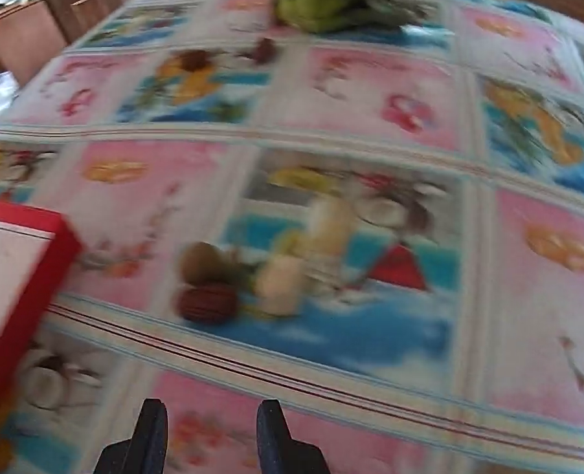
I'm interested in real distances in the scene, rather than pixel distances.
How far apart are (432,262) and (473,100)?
0.160 metres

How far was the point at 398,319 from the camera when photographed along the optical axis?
17.2cm

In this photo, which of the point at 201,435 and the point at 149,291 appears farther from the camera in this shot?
the point at 149,291

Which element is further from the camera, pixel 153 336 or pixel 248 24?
pixel 248 24

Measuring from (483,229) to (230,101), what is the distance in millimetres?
196

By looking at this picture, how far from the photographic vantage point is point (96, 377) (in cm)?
16.3

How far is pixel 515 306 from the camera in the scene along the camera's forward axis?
171 millimetres

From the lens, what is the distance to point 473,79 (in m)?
0.291

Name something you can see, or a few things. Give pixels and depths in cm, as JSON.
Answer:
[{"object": "tray", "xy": [61, 258], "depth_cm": 19.5}, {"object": "red fruit", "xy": [210, 302], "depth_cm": 16.9}, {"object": "brown fruit", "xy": [201, 262], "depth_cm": 17.9}]

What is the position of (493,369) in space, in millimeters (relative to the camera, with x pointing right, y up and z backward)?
(91, -53, -154)

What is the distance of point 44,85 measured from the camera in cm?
35.5

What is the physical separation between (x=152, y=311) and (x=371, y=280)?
10.6cm

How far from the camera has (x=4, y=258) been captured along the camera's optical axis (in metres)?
0.210

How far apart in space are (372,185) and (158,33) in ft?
1.086

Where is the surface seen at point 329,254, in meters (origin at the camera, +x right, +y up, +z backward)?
(0.019, -0.008, -0.196)

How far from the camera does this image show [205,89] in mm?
303

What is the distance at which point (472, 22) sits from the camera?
1.165 feet

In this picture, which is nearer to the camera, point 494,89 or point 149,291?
point 149,291
